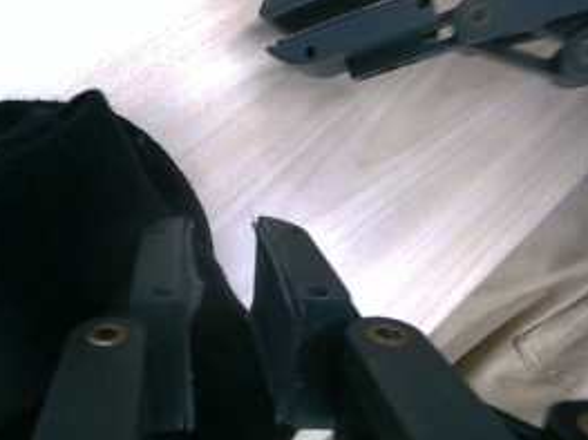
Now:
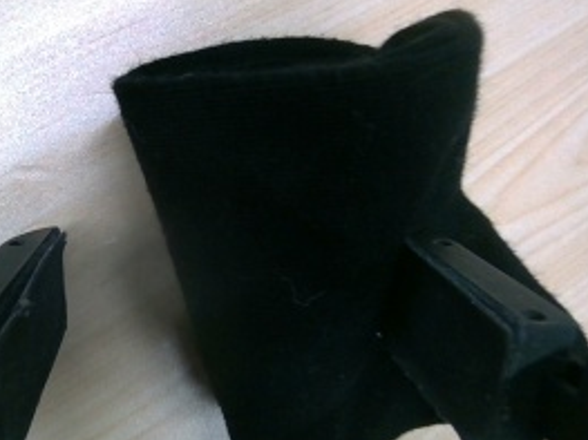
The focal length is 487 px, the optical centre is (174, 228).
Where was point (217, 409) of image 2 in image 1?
out of view
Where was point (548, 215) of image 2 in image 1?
[336, 217]
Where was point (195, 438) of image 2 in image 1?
out of view
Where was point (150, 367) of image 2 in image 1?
out of view
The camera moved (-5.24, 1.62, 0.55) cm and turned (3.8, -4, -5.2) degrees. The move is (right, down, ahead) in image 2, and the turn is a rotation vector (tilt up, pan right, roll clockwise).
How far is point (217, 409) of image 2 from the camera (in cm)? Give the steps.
In image 1: out of view, so can't triangulate
Depth by eye ≈ 12.4 cm
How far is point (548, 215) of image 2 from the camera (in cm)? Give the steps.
In image 1: (336, 217)
Lens distortion: small
Corrected for the turn = (336, 217) rotated by (-3.8, 4, 5.2) degrees = (374, 266)
Parallax in x = 374 - 548 = -174 px
Pixels from centre = 374 - 174 = 200 px
Depth = (focal length * move right - pixels from centre * move ahead) / parallax = (487 * (-5.24) - 200 * 0.55) / (-174) = (-2551.88 - 110) / (-174) = -2661.88 / (-174) = 15.3 cm
